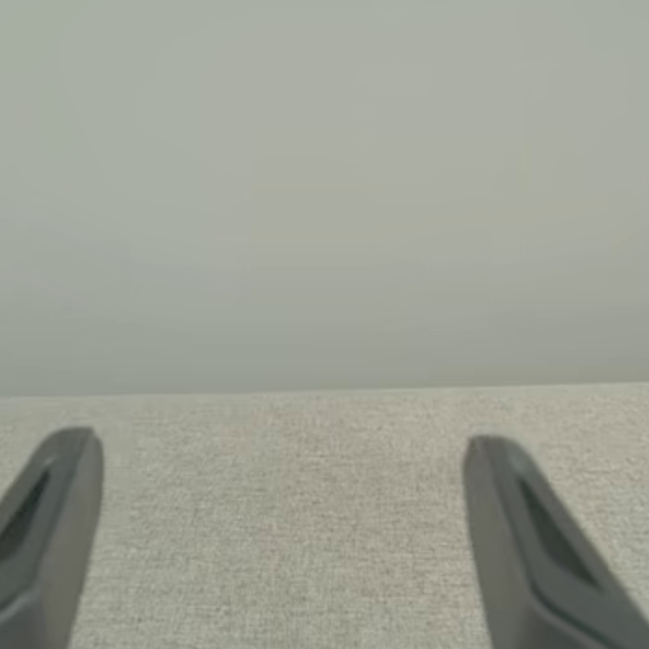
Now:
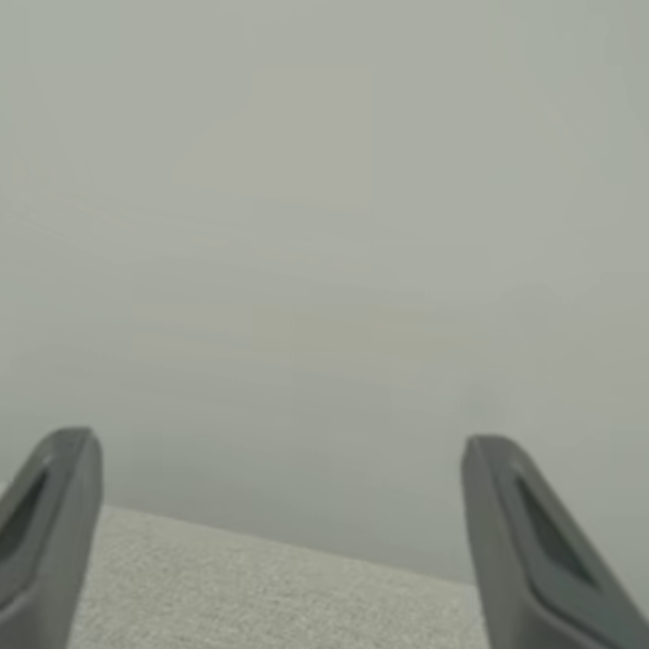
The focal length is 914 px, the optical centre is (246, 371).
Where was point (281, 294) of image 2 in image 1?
out of view
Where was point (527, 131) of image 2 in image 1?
[99, 37]
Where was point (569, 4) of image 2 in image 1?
out of view
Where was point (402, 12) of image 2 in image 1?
out of view
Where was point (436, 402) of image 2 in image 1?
[83, 270]
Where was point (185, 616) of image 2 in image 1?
out of view
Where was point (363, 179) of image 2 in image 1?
out of view
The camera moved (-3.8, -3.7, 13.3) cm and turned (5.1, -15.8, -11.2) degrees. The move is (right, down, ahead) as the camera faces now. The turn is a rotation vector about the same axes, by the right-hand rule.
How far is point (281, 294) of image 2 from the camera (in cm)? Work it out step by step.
Match in image 1: out of view, so can't triangulate
Depth by eye ≈ 58.9 cm
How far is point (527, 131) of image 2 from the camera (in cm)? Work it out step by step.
Match in image 1: (99, 37)
Lens distortion: small
With the camera's turn undone = (99, 37) rotated by (-5.1, 15.8, 11.2) degrees = (410, 129)
Parallax in x = 410 − 527 = -117 px
Pixels from centre = 410 − 246 = 164 px
Depth = (focal length × move right − pixels from centre × move ahead) ÷ parallax = (914 × (-3.8) − 164 × 13.3) ÷ (-117) = (-3473.2 − 2181.2) ÷ (-117) = -5654.4 ÷ (-117) = 48.3 cm
